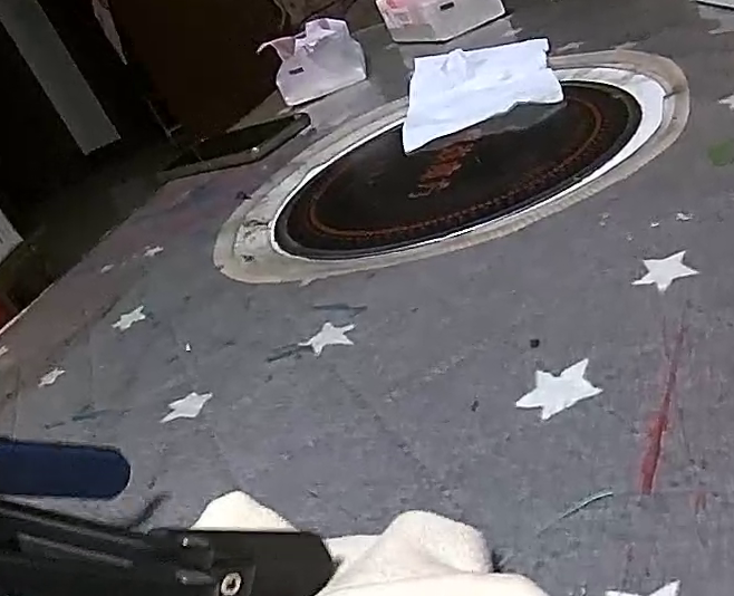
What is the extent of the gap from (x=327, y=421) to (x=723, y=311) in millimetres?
147

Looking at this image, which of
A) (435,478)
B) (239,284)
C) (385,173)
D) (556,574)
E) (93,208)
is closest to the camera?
(556,574)

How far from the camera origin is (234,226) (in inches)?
22.14

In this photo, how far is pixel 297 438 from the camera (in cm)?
30.0

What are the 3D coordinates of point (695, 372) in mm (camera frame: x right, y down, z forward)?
(103, 19, 244)

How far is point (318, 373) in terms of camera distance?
0.34 meters

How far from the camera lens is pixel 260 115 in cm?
87.5

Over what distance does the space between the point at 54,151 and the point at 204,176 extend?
450.7 cm

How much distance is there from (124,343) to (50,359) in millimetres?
72

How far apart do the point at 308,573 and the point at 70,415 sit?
0.25m

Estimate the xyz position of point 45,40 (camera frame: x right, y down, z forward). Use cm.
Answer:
(-187.6, -165.4, 466.8)

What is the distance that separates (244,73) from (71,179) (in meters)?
1.45

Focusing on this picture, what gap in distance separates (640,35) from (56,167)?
4707 mm

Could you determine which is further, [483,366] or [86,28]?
[86,28]

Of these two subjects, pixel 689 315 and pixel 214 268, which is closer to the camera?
pixel 689 315

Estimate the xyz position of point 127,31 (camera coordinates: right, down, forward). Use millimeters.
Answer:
(-1114, -1352, 3845)

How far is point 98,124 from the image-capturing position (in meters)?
4.91

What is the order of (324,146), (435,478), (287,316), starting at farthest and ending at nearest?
(324,146) → (287,316) → (435,478)

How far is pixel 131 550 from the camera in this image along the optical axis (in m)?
0.15

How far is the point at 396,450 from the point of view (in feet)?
0.88

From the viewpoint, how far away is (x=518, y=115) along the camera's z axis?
0.54 metres

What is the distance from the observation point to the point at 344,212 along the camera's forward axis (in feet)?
1.65
